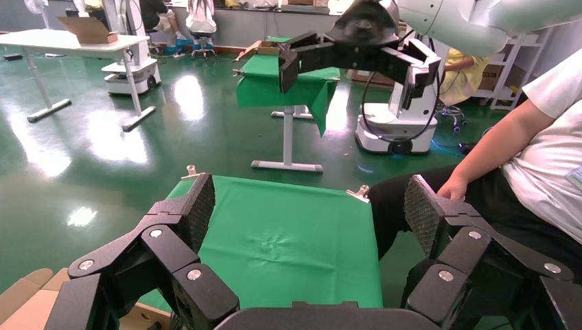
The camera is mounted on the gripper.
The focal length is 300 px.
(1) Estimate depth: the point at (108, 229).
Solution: 155.4 cm
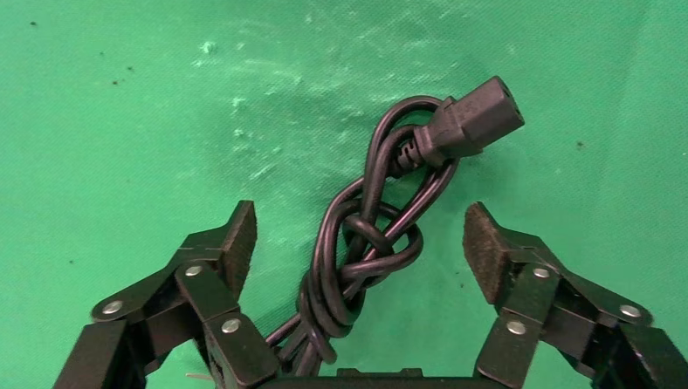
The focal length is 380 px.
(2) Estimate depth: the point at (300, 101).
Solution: 18.3 cm
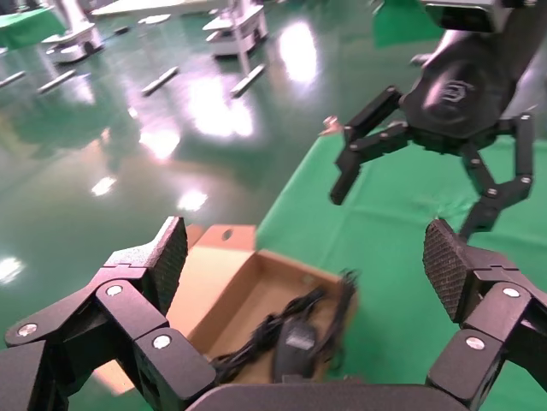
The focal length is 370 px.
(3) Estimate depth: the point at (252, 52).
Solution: 329.3 cm
